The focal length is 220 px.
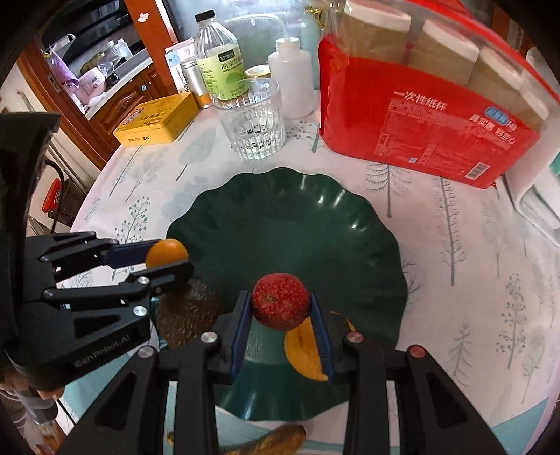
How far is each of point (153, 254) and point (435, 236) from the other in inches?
11.02

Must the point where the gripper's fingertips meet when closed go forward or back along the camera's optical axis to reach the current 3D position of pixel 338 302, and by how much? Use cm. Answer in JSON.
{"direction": "forward", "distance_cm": 5.0}

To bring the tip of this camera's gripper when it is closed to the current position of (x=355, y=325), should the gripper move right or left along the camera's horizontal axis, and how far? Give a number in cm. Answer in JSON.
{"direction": "right", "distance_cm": 6.4}

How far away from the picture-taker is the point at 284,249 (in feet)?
0.675

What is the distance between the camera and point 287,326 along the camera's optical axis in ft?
0.349

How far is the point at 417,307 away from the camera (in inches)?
6.76

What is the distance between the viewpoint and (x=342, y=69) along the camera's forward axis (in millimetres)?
133

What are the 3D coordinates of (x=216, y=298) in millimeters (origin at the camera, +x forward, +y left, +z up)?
(163, 52, -46)

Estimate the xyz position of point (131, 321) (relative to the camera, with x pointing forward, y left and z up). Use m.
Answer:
(0.075, 0.068, -0.037)

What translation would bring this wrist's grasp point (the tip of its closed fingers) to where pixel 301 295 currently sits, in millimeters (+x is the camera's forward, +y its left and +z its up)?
(-20, -10, 8)

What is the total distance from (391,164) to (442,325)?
0.201m

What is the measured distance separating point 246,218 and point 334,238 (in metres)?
0.092

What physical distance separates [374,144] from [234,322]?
0.231 m

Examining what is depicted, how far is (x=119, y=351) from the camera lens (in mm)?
66

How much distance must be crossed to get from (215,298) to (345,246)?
0.126m

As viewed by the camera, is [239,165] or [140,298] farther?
[239,165]

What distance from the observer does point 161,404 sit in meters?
0.052

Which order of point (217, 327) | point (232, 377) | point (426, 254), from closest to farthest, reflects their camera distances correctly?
point (232, 377), point (217, 327), point (426, 254)

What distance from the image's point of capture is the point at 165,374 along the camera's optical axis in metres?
0.061

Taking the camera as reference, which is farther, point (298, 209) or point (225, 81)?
point (225, 81)

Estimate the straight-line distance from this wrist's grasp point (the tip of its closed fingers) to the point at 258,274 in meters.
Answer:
0.074

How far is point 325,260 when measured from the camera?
0.645 ft

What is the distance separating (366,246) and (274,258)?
0.087 m

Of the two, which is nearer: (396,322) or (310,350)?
(310,350)

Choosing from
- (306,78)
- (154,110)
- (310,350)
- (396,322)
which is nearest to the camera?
(310,350)

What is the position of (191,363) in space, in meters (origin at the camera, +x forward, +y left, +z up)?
(0.061, 0.031, -0.043)

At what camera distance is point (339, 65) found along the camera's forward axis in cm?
13.0
